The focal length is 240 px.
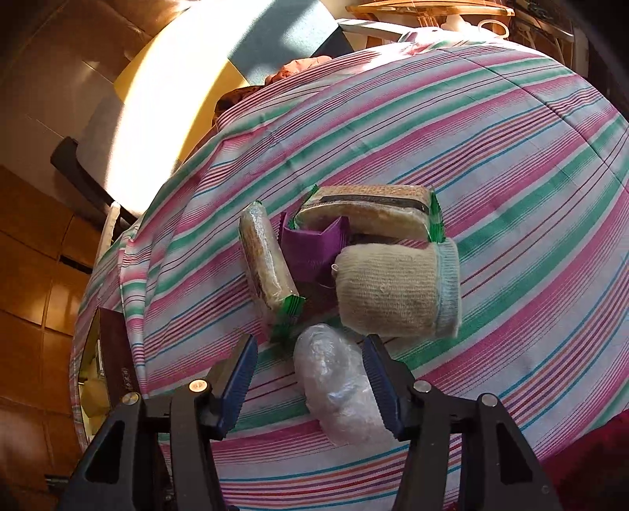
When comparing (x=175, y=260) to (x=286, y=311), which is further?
(x=175, y=260)

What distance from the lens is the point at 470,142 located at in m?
0.159

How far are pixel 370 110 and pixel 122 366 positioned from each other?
1.493 ft

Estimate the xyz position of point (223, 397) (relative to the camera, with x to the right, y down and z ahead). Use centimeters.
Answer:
(-2.9, 4.1, 7.0)

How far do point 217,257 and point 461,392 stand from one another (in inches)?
9.74

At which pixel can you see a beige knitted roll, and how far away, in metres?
[397, 291], 0.113 metres

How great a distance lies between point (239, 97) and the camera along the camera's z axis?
438 millimetres

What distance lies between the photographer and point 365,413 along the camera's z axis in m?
0.113

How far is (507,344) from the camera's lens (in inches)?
4.18

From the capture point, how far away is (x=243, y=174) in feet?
0.915

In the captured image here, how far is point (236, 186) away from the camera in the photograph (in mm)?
277

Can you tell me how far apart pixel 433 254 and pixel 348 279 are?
4.8 centimetres

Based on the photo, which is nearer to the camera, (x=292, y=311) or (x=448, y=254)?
(x=448, y=254)

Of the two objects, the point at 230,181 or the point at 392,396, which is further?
the point at 230,181

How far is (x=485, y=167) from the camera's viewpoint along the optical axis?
0.482 ft

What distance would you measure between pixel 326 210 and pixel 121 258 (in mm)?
435

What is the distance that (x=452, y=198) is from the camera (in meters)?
0.155

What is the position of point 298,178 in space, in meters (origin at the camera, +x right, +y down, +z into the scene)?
(-0.011, -0.098, 0.232)
